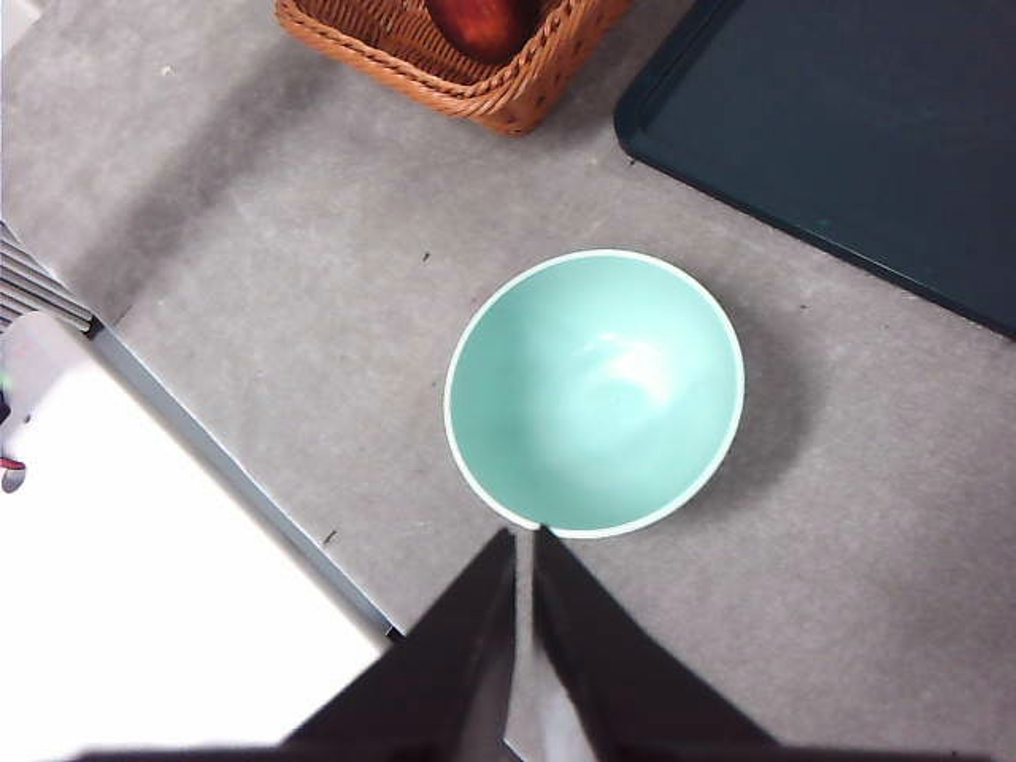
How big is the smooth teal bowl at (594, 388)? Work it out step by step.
Physical size ≈ 12.0 cm
Opposite edges: (445, 392), (742, 392)
Size in the image = 742 - 445 = 297 px
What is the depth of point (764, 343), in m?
0.32
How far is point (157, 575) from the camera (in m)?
0.38
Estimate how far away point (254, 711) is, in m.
0.34
